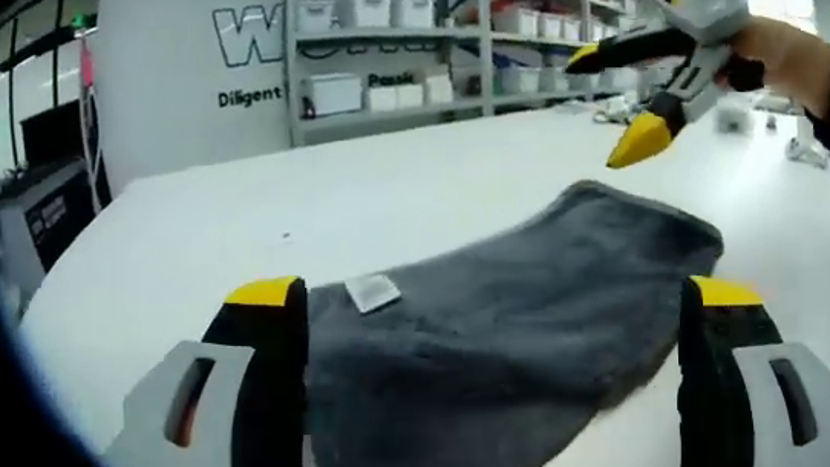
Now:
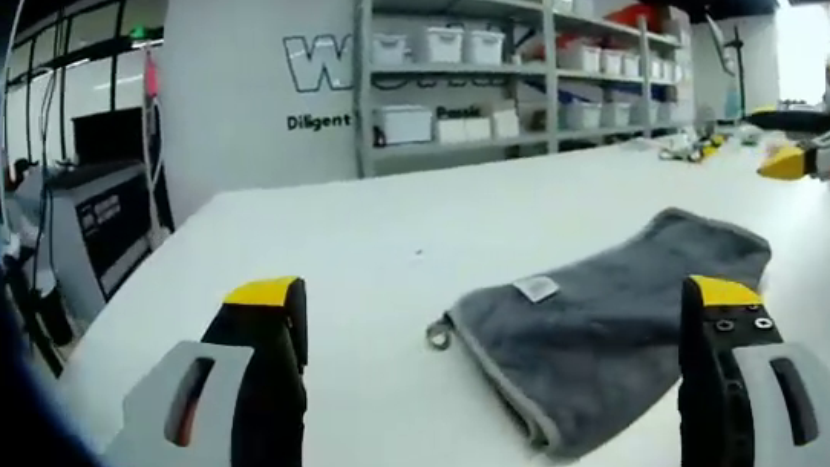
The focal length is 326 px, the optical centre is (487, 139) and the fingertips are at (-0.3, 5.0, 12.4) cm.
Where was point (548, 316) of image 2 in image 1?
[372, 335]
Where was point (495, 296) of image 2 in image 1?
[324, 298]
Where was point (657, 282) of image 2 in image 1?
[549, 287]
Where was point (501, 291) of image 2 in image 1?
[332, 292]
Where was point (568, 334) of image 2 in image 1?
[388, 366]
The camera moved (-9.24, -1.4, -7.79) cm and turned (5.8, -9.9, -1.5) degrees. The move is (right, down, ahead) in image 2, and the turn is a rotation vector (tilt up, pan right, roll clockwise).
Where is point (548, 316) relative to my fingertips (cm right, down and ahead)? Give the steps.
Same point in image 1: (372, 335)
Lens distortion: too large to triangulate
Depth by eye ≈ 23.1 cm
Right of the camera ≈ 4.9 cm
Down from the camera ≈ 14.2 cm
Offset = (right, down, depth) - fingertips = (4.9, 14.2, 23.1) - (-0.3, 5.0, 12.4) = (5.2, 9.2, 10.7) cm
Between the fingers? no
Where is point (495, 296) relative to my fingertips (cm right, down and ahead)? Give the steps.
Same point in image 1: (324, 298)
Lens distortion: too large to triangulate
Depth by eye ≈ 26.8 cm
Right of the camera ≈ 0.7 cm
Down from the camera ≈ 14.0 cm
Offset = (right, down, depth) - fingertips = (0.7, 14.0, 26.8) - (-0.3, 5.0, 12.4) = (1.0, 9.0, 14.4) cm
Between the fingers? no
